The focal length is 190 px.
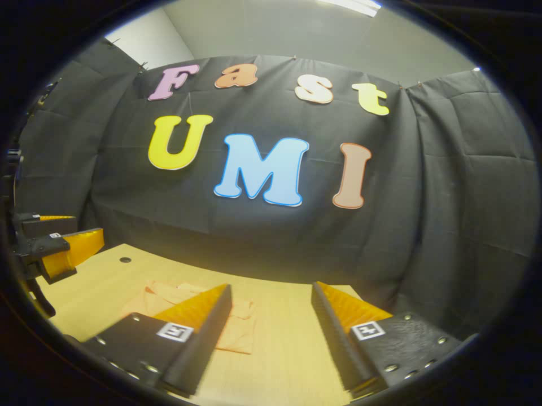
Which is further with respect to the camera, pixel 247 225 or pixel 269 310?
pixel 247 225

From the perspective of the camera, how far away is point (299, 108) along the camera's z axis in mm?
694

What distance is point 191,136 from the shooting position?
0.686 metres

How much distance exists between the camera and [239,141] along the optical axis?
69.0cm

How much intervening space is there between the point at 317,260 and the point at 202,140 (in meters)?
0.753

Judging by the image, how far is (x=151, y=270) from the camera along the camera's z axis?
0.524 meters

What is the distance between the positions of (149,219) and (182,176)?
0.885 feet

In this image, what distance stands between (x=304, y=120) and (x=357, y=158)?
0.945 ft

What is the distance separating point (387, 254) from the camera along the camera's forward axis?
67.2cm

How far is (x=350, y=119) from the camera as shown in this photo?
0.688m

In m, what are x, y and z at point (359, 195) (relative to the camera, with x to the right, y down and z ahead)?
(0.365, -0.038, 0.683)

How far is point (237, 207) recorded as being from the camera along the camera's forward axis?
2.249 ft

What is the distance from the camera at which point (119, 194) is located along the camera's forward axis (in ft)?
2.139

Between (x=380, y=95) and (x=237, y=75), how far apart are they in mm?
780

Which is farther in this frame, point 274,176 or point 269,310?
point 274,176

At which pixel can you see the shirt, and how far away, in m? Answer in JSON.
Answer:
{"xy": [240, 332], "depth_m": 0.329}

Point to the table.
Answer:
(282, 361)

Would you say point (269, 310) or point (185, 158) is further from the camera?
point (185, 158)

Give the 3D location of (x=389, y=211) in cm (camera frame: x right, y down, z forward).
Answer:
(52.5, 4.0, 67.6)
